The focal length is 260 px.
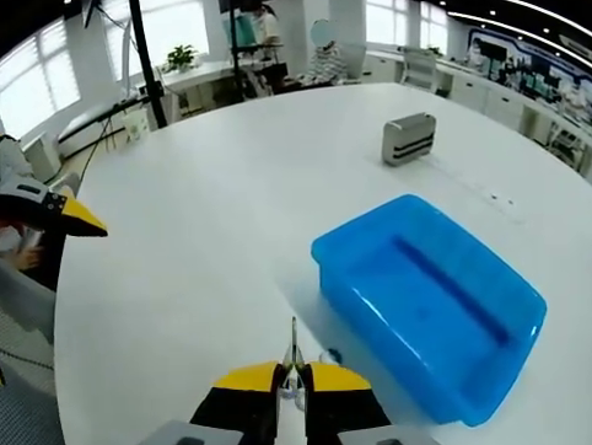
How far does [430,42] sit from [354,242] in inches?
287.48

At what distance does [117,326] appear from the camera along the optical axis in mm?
184

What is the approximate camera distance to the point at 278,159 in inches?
15.55

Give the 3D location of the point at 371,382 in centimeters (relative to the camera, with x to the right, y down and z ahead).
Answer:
(5.3, 10.9, 14.9)

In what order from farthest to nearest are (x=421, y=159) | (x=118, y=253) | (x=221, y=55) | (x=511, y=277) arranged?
(x=221, y=55), (x=421, y=159), (x=118, y=253), (x=511, y=277)

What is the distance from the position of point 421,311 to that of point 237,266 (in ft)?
0.552

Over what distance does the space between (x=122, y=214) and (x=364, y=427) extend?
1.253 ft

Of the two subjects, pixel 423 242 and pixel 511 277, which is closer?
pixel 511 277

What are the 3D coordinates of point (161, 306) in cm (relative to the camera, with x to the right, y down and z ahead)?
(-12.1, 7.4, 20.2)

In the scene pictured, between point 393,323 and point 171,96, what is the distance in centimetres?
211.0

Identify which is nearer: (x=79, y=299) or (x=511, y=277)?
(x=511, y=277)

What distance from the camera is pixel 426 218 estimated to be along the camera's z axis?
21.1cm

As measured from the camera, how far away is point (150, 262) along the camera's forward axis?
24.3 cm

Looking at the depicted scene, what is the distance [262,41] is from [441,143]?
1574mm

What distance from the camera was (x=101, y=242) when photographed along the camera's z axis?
0.892ft

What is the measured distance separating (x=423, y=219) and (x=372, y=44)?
18.780 ft

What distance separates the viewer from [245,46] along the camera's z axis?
1413 mm

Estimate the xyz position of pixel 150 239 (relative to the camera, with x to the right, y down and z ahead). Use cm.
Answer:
(-17.1, 1.8, 27.1)

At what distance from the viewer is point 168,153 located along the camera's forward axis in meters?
0.460

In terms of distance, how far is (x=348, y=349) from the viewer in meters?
0.170

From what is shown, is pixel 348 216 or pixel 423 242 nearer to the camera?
pixel 423 242

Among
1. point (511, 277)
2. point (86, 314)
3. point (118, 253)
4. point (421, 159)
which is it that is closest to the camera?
point (511, 277)

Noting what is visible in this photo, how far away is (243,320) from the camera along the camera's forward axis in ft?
0.632
